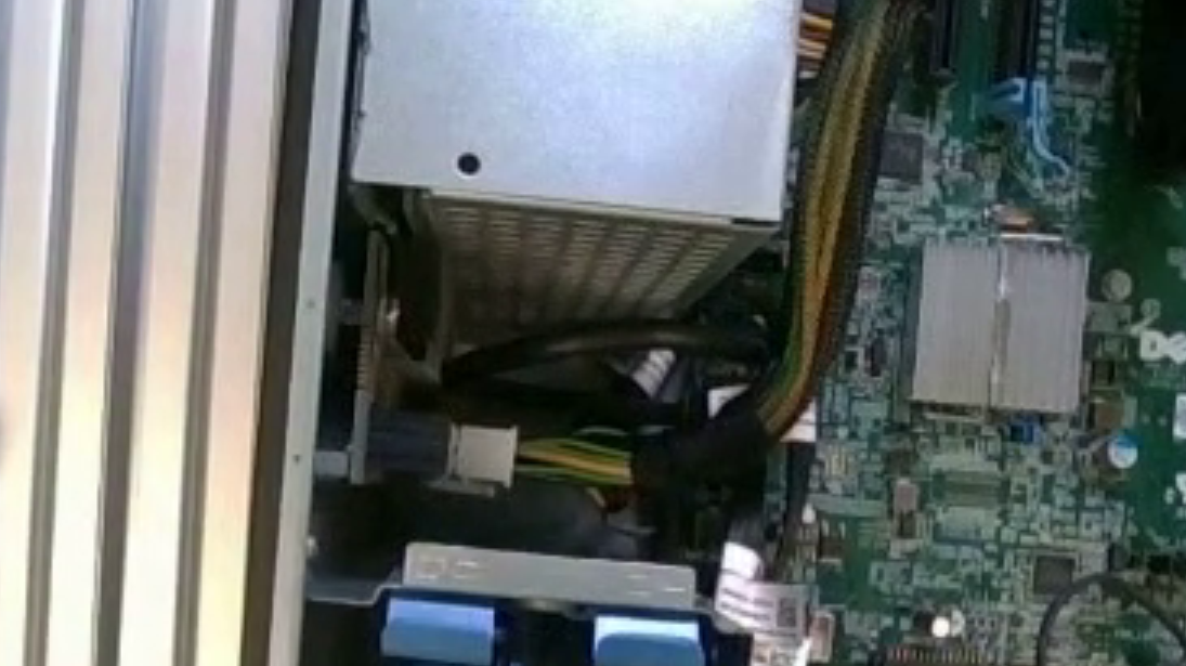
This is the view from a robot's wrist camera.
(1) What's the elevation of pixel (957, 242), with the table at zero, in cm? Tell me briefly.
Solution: It's 1.9 centimeters up.
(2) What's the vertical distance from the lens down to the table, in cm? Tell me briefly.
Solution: The camera is at 35.4 centimeters.
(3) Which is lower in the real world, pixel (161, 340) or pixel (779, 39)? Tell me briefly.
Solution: Pixel (161, 340) is lower.
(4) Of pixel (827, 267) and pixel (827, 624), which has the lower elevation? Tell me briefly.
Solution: It's pixel (827, 624).
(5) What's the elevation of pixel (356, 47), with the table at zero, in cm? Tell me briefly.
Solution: It's 16.8 centimeters up.
